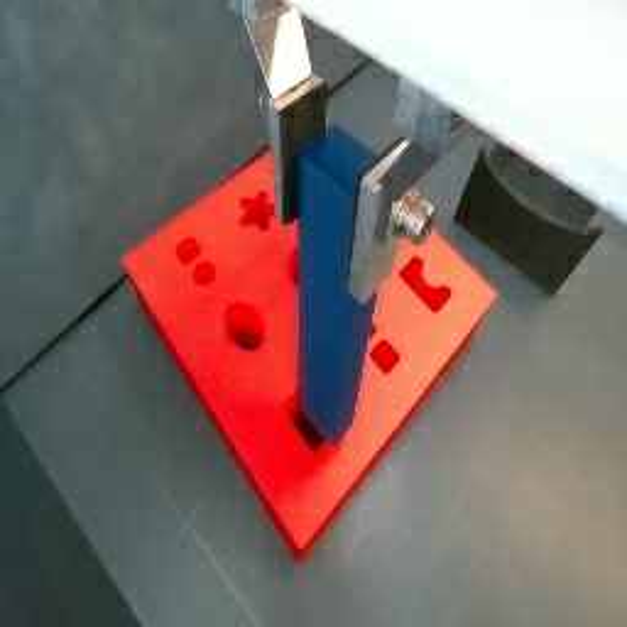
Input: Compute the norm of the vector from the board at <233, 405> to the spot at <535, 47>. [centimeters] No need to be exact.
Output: As the crow flies, the board at <233, 405> to the spot at <535, 47> is 25 centimeters.
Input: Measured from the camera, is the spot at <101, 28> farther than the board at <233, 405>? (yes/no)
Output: Yes.
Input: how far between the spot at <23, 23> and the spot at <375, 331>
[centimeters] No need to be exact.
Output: Measured point to point, the spot at <23, 23> and the spot at <375, 331> are 35 centimeters apart.
